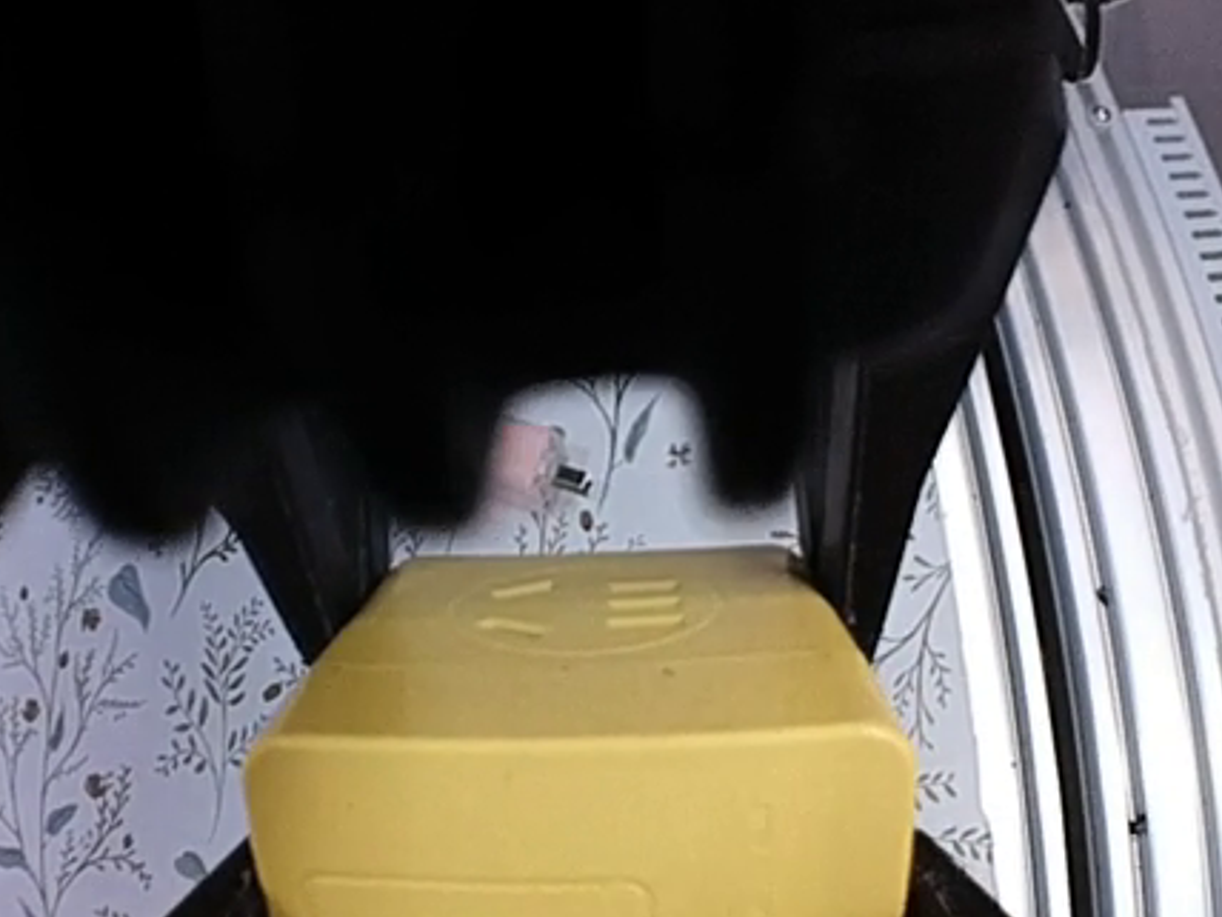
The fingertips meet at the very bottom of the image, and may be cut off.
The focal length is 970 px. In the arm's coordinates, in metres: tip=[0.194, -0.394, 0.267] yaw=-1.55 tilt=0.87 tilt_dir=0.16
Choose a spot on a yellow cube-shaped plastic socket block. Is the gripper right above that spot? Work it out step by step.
Yellow cube-shaped plastic socket block: at (583, 804)
Going straight down, the gripper lands at: (589, 892)
Error right in the image: about 0.003 m
Error up in the image: about 0.010 m
Image right, in the arm's axes = (cos(yaw), sin(yaw)) = (cos(-1.55), sin(-1.55)) = (0.021, -1.000)
Image up, in the arm's axes = (-sin(yaw), cos(yaw)) = (1.000, 0.021)
Move = error right * image right + error up * image up = 0.003 * (0.021, -1.000) + 0.010 * (1.000, 0.021) = (0.010, -0.003) m
Target = tip + move = (0.194, -0.394) + (0.010, -0.003) = (0.204, -0.397) m
Length of the move = sqrt(0.010^2 + (-0.003)^2) = 0.010 m
Lined up (within 0.02 m)? 0.010 < 0.02, so yes
